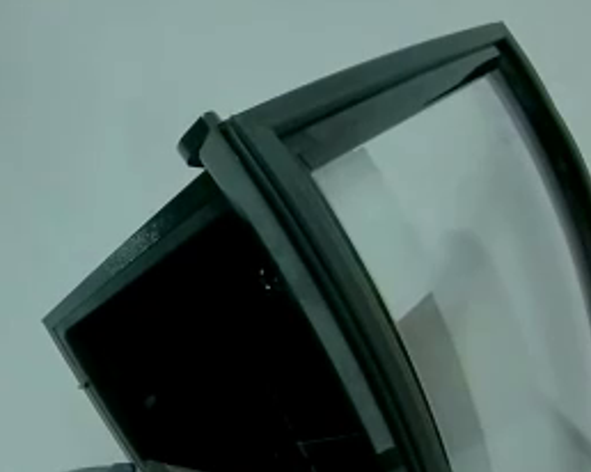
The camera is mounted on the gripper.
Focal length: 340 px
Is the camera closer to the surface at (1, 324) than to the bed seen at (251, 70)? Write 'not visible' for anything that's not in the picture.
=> not visible
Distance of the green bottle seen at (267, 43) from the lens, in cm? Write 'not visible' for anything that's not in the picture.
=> not visible
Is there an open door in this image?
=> Yep
